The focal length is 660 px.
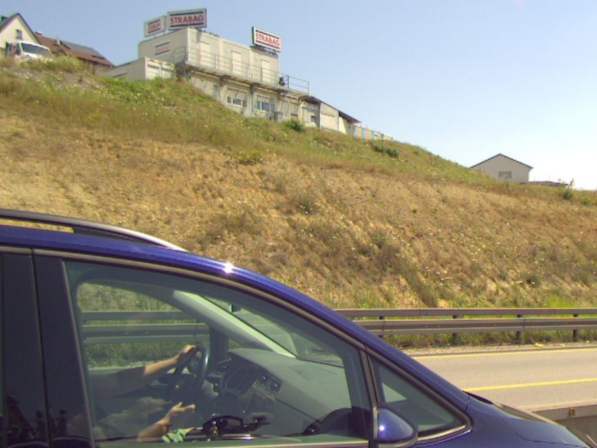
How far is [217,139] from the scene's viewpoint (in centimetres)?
2562

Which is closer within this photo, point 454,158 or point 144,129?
point 144,129

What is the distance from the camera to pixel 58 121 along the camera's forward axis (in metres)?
23.0

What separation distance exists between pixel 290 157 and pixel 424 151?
2641cm

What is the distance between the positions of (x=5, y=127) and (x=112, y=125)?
3317mm

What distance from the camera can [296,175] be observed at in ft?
81.0

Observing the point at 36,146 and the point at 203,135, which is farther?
the point at 203,135

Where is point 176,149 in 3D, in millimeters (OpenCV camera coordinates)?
(-4153, -2420, 23737)

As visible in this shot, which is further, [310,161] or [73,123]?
[310,161]

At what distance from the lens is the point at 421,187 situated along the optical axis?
2689 cm

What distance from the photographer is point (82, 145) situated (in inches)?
876

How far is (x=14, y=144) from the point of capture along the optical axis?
20.9 m

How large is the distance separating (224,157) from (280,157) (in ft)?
7.81

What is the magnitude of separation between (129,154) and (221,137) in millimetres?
4373

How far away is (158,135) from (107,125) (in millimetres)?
1719

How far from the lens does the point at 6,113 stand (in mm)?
22595

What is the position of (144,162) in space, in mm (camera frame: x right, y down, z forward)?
(-4906, -1872, 22226)

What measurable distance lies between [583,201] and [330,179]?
46.9ft

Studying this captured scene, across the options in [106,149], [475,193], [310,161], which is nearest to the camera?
[106,149]

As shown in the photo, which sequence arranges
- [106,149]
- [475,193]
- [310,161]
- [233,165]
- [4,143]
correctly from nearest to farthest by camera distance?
1. [4,143]
2. [106,149]
3. [233,165]
4. [310,161]
5. [475,193]

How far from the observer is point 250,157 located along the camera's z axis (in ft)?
81.5

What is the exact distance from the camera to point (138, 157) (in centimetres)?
2246

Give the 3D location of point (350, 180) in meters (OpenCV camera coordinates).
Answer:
(2.09, -1.60, 25.61)
